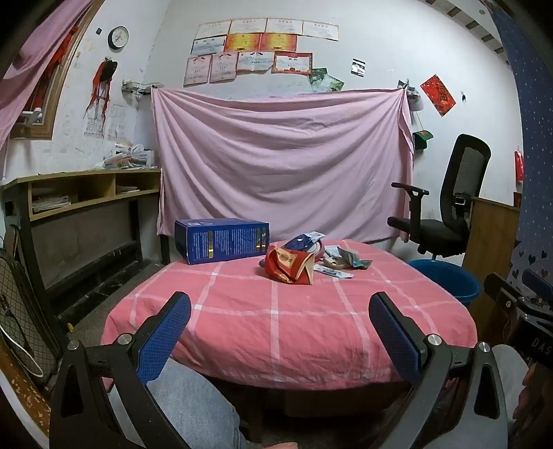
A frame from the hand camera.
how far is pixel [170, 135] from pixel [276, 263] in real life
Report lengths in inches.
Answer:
I get 50.9 in.
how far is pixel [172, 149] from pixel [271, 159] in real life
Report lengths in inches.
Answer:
I get 26.0 in.
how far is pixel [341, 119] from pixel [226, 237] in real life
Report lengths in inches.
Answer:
I get 47.5 in.
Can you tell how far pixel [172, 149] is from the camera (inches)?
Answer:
About 47.2 in.
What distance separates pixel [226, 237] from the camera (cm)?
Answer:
41.6 cm from the camera.
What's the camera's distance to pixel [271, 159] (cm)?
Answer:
I'd estimate 125.1 cm.
